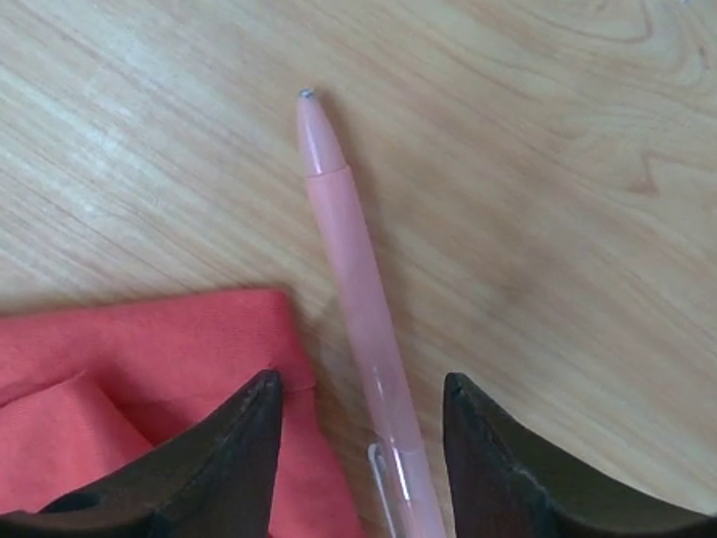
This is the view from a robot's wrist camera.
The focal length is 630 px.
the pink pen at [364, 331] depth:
6 inches.
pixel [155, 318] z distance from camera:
6 inches.
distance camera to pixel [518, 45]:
5 inches.
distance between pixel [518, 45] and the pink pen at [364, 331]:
3 inches.
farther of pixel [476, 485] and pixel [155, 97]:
Pixel [155, 97].
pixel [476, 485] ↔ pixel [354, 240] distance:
3 inches.
